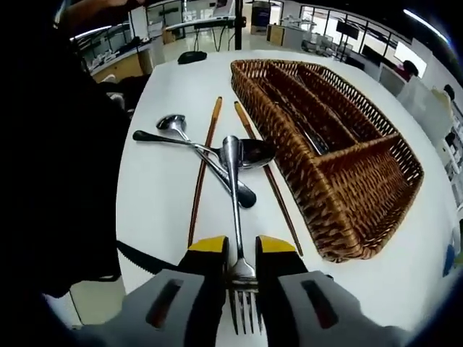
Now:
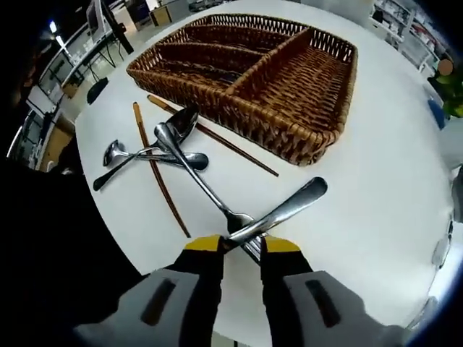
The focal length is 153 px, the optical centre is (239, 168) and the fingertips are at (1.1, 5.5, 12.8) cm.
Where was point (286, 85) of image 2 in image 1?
[354, 179]
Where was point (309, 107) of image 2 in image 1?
[361, 212]
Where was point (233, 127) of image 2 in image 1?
[295, 190]
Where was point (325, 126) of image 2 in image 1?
[363, 237]
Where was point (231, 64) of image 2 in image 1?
[323, 129]
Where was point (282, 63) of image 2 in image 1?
[362, 157]
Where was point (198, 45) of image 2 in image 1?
[306, 91]
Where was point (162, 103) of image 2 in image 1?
[245, 119]
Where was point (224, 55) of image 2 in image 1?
[323, 117]
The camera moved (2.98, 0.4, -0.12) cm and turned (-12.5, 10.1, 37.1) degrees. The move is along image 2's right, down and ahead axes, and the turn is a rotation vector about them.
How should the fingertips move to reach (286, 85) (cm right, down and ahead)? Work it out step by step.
In image 1: (354, 179)
Lens distortion: too large to triangulate
Depth ≈ 17.3 cm
Right of the camera ≈ 6.1 cm
Down from the camera ≈ -10.9 cm
From the fingertips = (right, down, depth) - fingertips = (6.1, -10.9, 17.3) - (1.1, 5.5, 12.8) = (5.0, -16.4, 4.5) cm
Would the fingertips close on that exact spot? no
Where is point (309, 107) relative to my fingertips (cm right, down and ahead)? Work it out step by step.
In image 1: (361, 212)
Lens distortion: too large to triangulate
Depth ≈ 15.9 cm
Right of the camera ≈ 8.4 cm
Down from the camera ≈ -7.3 cm
From the fingertips = (right, down, depth) - fingertips = (8.4, -7.3, 15.9) - (1.1, 5.5, 12.8) = (7.3, -12.8, 3.1) cm
Would the fingertips close on that exact spot? no
